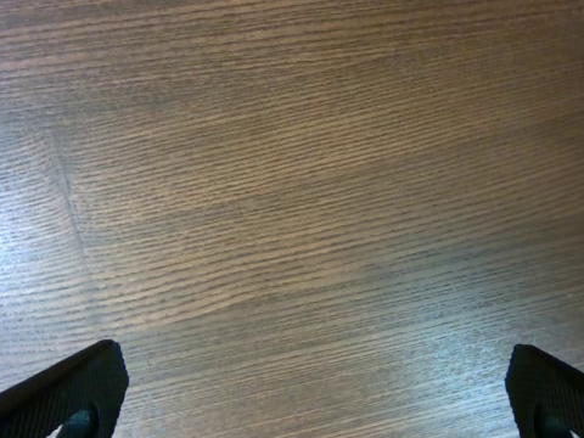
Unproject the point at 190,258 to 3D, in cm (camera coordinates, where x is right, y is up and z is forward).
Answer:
(-4.9, -1.9, 19.6)

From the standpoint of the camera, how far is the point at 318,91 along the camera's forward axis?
192 mm

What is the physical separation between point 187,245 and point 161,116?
6.2 cm

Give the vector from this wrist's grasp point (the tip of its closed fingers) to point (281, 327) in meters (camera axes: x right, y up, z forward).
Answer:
(-0.011, -0.021, 0.108)

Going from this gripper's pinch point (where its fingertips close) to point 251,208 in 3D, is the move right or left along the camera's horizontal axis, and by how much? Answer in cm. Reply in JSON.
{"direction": "left", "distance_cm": 2.6}

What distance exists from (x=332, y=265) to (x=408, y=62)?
0.359 feet

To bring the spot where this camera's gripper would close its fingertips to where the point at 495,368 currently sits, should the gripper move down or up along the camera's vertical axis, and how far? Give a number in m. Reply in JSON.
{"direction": "down", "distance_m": 0.049}

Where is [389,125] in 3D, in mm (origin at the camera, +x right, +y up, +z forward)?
(50, 47, 196)

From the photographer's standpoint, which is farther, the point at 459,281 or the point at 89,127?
the point at 459,281

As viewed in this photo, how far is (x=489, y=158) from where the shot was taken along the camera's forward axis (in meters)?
0.202

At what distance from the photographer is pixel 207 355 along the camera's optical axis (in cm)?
20.1

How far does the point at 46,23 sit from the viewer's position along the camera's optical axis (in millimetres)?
181

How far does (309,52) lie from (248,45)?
0.096ft

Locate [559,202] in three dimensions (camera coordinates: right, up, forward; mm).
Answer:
(147, 9, 207)

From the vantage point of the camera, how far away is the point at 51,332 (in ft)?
0.639

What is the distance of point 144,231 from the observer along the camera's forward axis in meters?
0.193

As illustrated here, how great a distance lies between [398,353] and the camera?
20.8 cm

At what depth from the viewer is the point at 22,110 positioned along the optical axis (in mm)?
184

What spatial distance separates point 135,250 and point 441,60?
0.178 meters

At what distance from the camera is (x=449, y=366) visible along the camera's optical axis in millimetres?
211

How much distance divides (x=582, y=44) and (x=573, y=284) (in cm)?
13.1

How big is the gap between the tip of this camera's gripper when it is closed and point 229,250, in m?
0.110
